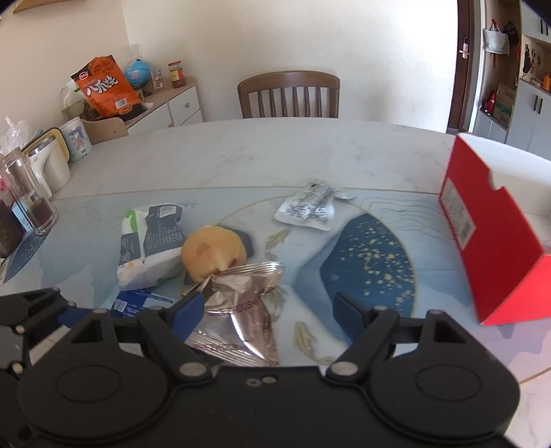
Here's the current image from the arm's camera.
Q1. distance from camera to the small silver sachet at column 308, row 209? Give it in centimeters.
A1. 30.7 cm

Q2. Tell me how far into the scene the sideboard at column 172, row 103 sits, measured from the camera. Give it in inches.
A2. 36.2 in

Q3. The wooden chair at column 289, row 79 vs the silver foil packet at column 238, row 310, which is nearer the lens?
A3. The silver foil packet

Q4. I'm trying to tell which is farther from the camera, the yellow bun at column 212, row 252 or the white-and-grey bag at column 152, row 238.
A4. The white-and-grey bag

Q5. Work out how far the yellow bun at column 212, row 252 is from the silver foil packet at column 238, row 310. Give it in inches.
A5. 2.1 in

